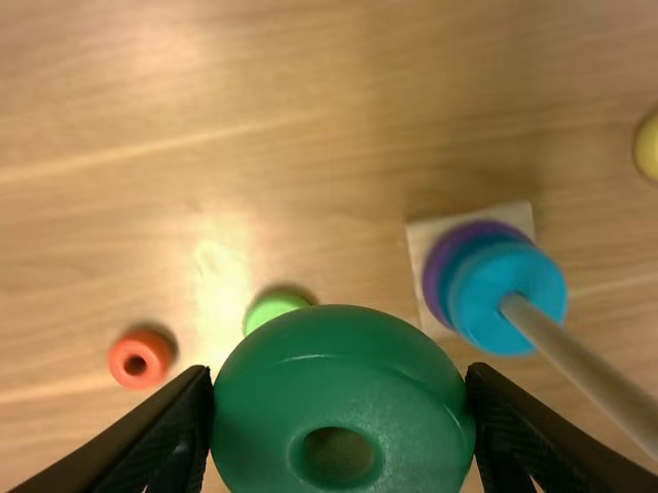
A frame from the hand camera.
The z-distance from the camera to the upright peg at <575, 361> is 0.152 meters.
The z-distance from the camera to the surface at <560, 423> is 0.062 meters.
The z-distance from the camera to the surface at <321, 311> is 0.085 meters.
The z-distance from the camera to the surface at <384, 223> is 0.284 meters.
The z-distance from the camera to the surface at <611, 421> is 0.321 meters.
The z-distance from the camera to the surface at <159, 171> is 0.276 meters.
